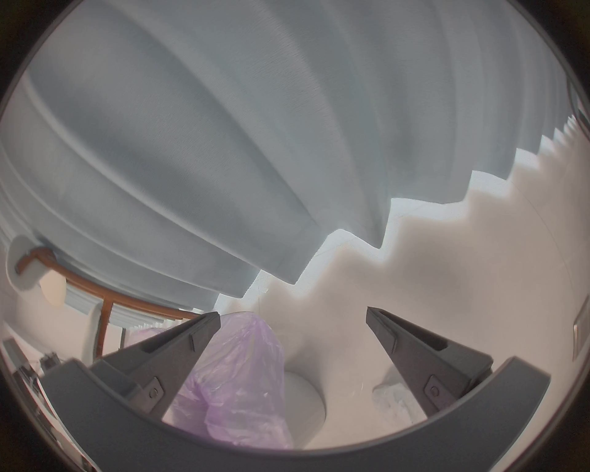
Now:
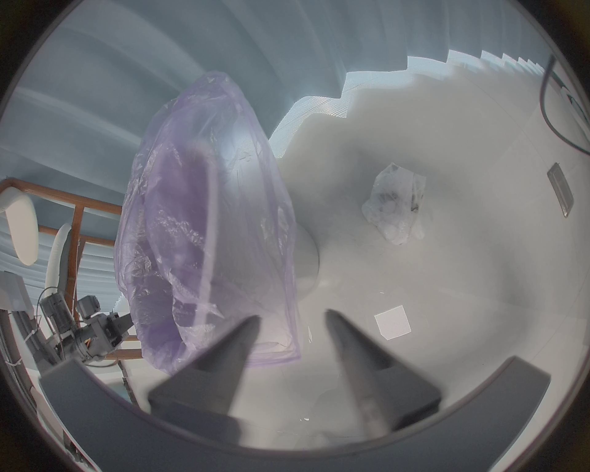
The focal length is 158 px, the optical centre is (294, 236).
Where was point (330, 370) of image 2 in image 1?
out of view
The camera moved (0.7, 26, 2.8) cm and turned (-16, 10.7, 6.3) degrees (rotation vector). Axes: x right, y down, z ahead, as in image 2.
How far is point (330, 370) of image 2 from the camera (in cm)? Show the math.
Match in image 1: out of view, so can't triangulate
Estimated depth ≈ 26.8 cm
